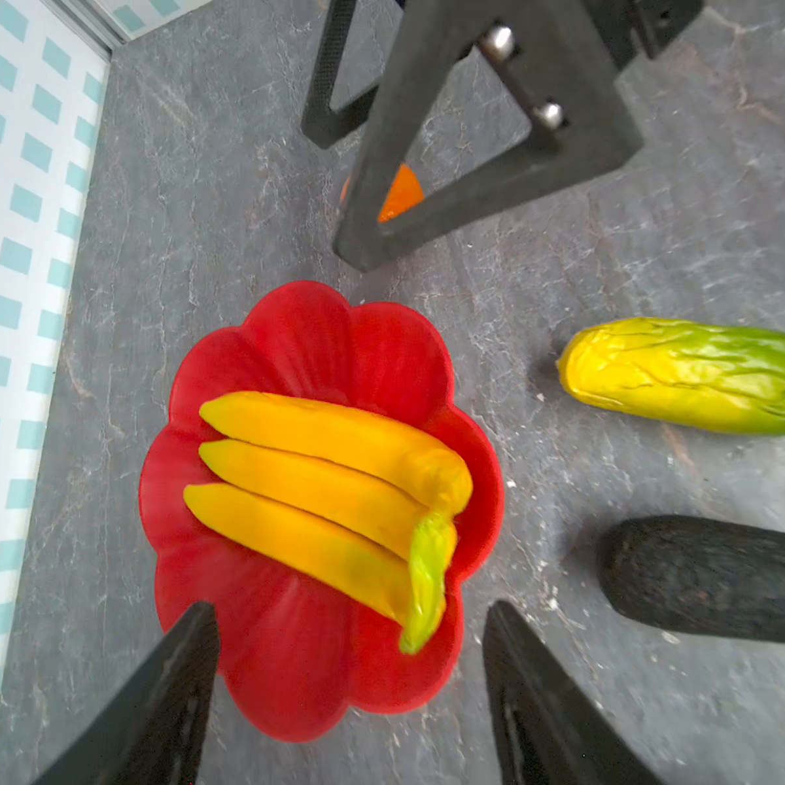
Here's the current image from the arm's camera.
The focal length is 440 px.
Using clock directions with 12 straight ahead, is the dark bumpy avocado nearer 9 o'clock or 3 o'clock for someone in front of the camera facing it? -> 9 o'clock
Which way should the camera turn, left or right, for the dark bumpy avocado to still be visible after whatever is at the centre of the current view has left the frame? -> right
